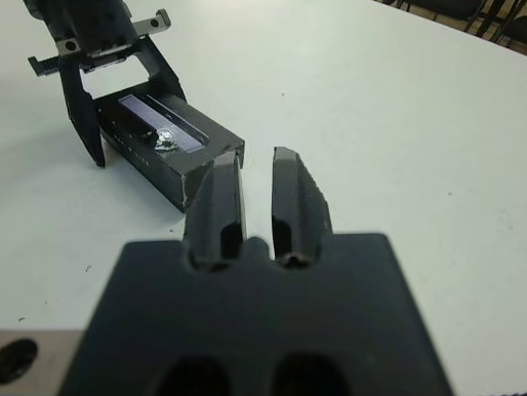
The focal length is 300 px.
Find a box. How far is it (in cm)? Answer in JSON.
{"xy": [165, 137], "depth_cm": 20.7}
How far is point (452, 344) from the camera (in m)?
0.162
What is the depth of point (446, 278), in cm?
19.0
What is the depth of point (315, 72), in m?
0.367
